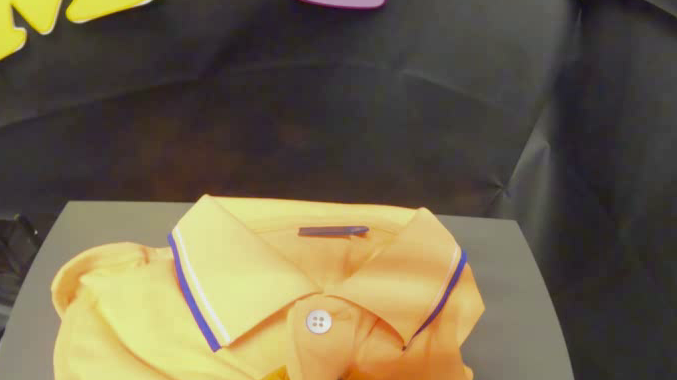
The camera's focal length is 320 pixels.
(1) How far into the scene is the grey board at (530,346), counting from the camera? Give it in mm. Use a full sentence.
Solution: Measured from the camera, the grey board at (530,346) is 135 mm away.
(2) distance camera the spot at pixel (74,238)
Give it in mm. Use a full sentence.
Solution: The spot at pixel (74,238) has a depth from the camera of 169 mm.
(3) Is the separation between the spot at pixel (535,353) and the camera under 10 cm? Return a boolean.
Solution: false
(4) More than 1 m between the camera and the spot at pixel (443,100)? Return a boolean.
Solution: false
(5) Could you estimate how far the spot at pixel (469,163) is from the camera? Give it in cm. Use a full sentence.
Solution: The spot at pixel (469,163) appears at a camera distance of 54.4 cm.
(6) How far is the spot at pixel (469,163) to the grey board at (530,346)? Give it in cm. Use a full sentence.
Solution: distance from the spot at pixel (469,163) to the grey board at (530,346) is roughly 45.3 cm
